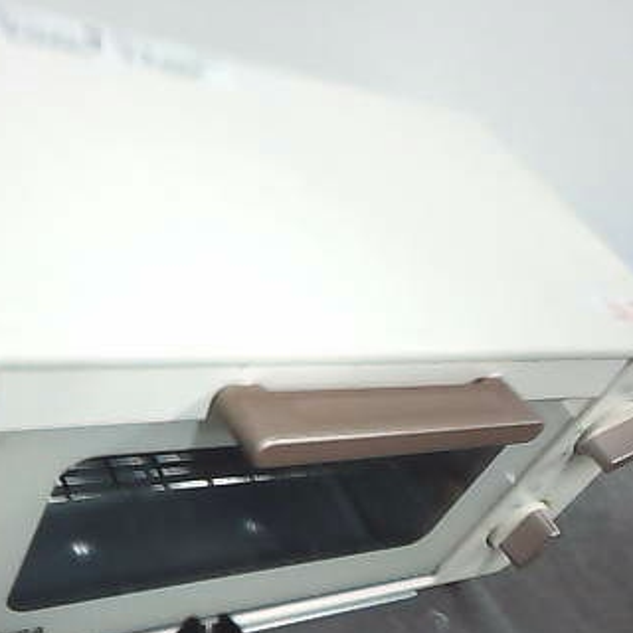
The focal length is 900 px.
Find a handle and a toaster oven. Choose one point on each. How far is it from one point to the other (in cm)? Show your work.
Handle: at (285, 428), depth ~ 27.6 cm
Toaster oven: at (167, 333), depth ~ 26.3 cm
Offset across the image ~ 4.6 cm
Depth offset = 27.6 - 26.3 = 1.3 cm
Distance = sqrt(offset across the image**2 + depth offset**2) = sqrt(4.6**2 + 1.3**2) = 4.8 cm
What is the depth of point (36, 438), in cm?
26.4
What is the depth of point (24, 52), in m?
0.36
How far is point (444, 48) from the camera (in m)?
0.76
